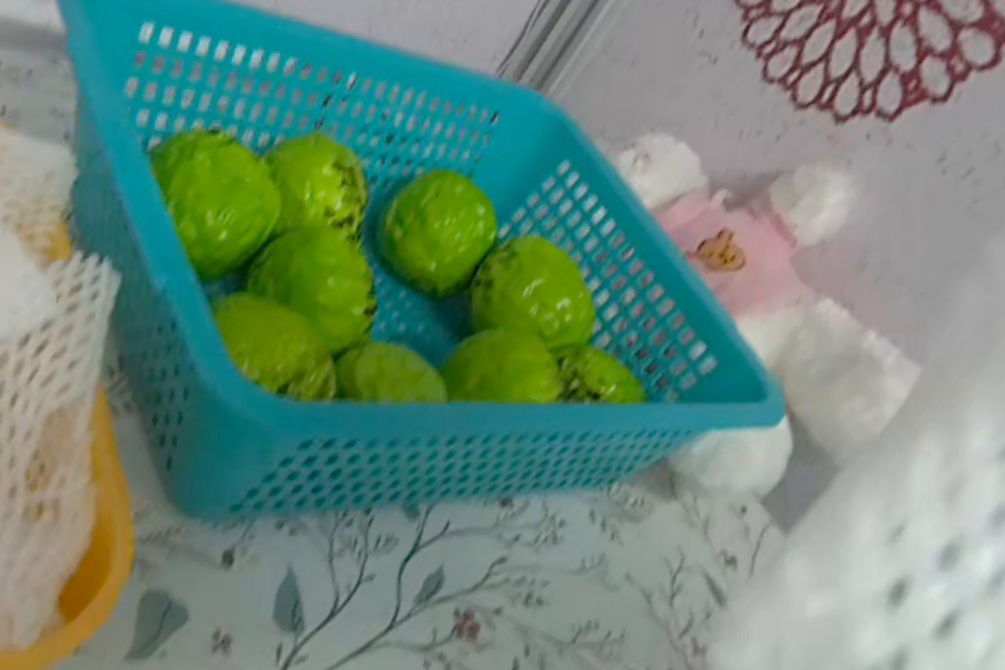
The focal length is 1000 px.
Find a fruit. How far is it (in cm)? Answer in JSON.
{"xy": [216, 180], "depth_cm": 47.7}
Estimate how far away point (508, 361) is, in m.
0.492
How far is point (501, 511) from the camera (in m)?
0.517
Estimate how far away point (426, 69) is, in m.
0.590
